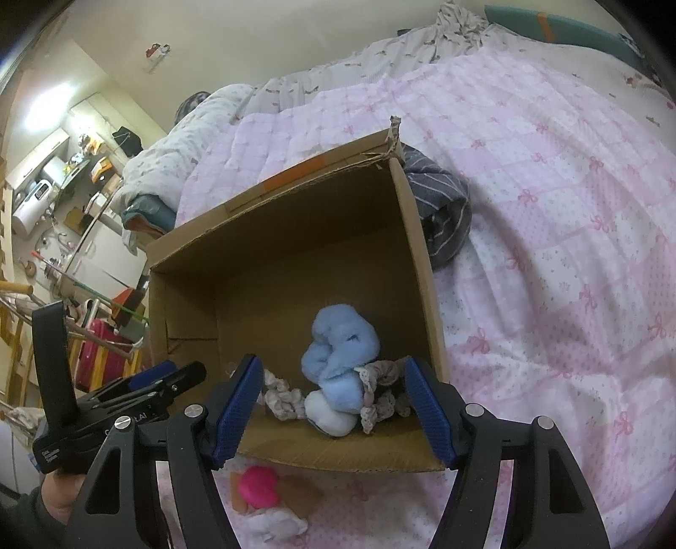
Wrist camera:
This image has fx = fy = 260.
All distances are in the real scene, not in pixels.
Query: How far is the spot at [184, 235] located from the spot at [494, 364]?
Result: Roughly 38.1 cm
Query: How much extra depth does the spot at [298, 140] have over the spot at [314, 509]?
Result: Roughly 39.2 cm
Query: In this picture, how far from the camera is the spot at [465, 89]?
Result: Roughly 38.1 cm
